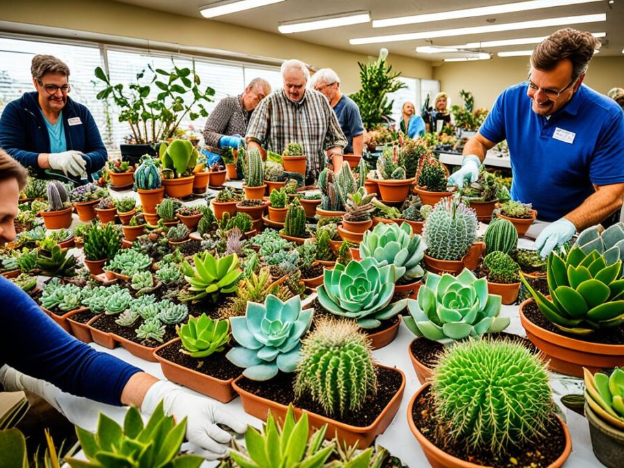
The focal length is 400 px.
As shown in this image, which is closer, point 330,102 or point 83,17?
point 330,102

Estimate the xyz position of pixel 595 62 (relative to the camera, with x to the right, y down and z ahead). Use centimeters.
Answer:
(941, -568, 1310)

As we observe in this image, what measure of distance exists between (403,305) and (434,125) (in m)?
8.31

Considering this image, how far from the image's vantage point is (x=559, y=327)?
89cm

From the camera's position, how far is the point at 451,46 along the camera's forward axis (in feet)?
37.1

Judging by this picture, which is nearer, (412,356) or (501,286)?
(412,356)

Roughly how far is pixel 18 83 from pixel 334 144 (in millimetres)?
5589

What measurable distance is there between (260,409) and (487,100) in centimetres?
1692

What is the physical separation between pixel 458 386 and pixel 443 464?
135mm

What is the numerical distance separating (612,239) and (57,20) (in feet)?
23.8

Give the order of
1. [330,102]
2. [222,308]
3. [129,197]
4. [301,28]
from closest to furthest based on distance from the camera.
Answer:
[222,308]
[129,197]
[330,102]
[301,28]

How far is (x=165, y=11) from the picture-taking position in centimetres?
710

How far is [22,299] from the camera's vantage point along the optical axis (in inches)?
36.6

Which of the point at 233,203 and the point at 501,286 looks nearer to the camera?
the point at 501,286

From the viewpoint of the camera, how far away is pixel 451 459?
66 centimetres

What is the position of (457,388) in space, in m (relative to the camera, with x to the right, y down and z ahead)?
(0.25, 0.26, 0.67)

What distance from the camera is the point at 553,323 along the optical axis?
3.01 ft

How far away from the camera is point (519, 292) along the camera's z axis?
1.30 metres

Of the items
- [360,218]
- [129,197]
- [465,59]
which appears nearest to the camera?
[360,218]

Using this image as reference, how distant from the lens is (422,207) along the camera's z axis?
69.7 inches

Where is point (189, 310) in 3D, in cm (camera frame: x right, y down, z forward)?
(-39, 25, 130)

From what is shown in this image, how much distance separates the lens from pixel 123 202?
7.53 ft

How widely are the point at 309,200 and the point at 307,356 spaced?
1.43 meters
